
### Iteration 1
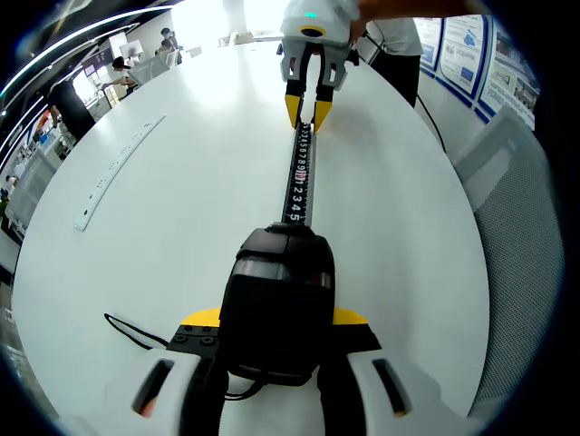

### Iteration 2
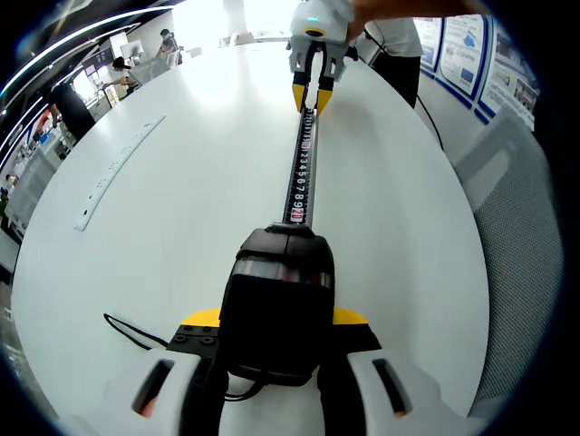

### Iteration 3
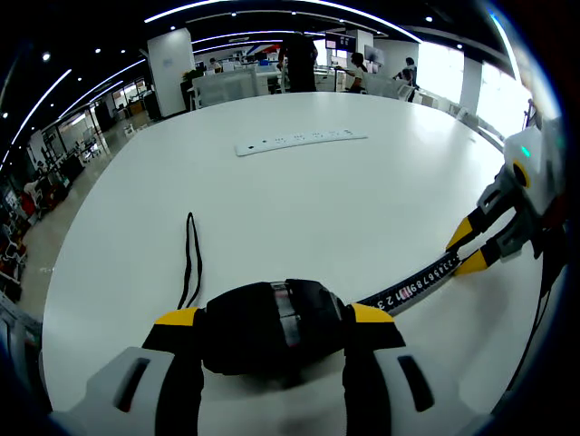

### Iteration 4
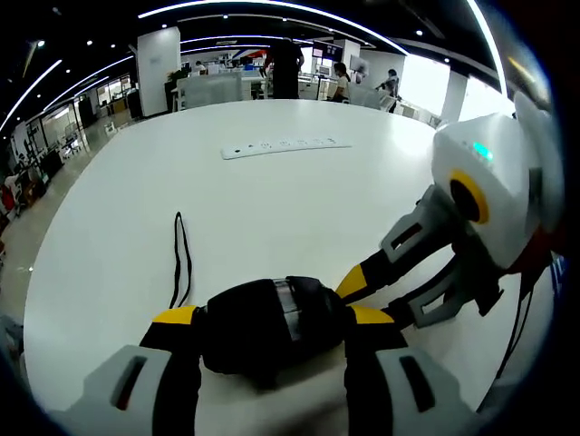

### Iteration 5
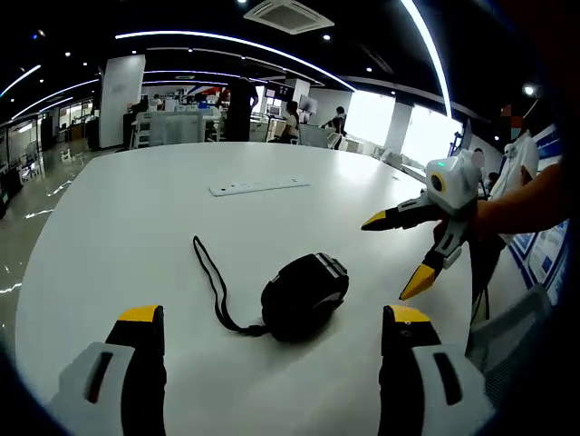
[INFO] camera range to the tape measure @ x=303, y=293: 0.151 metres
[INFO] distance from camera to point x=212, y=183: 0.463 metres
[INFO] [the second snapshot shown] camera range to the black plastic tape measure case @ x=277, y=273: 0.065 metres
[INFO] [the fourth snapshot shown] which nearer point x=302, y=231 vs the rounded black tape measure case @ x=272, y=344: the rounded black tape measure case @ x=272, y=344
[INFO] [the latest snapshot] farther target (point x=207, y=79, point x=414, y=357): point x=207, y=79
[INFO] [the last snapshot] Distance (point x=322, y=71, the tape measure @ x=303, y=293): 6.052 metres
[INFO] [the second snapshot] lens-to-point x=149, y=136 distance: 0.281 metres
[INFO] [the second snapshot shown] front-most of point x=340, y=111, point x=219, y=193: point x=219, y=193
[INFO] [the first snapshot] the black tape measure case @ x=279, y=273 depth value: 0.065 metres
